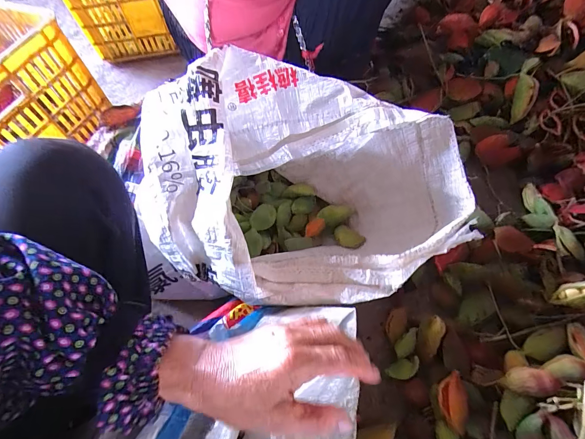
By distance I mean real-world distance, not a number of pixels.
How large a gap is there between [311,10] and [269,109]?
0.254m

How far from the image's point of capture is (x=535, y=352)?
0.443 m

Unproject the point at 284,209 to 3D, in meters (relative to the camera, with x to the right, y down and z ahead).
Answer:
(-0.016, -0.020, 0.629)

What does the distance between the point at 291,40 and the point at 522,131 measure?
1.752 feet

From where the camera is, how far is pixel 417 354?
1.672 feet

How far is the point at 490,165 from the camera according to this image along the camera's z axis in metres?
0.717

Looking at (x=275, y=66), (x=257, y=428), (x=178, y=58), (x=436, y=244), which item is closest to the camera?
(x=257, y=428)

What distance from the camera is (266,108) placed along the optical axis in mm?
487

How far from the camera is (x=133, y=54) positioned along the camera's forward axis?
1.134 meters

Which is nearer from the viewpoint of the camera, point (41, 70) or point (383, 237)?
point (383, 237)

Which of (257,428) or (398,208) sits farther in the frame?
(398,208)

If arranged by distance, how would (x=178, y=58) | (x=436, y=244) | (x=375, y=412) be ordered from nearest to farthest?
(x=436, y=244) → (x=375, y=412) → (x=178, y=58)

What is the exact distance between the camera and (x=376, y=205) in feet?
1.890

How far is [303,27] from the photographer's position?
0.596 meters

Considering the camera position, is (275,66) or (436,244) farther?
(275,66)

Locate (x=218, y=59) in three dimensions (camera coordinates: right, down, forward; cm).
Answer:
(-10.0, -21.8, 43.2)

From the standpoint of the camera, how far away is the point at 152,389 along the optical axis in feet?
0.748

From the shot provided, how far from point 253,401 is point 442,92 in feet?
2.421

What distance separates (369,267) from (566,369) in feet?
0.923

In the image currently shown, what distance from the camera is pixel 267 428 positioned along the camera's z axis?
0.224 meters

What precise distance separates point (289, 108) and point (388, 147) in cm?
17.9

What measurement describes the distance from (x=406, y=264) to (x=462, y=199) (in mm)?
147

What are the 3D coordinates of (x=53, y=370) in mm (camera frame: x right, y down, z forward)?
(-167, 106, 222)
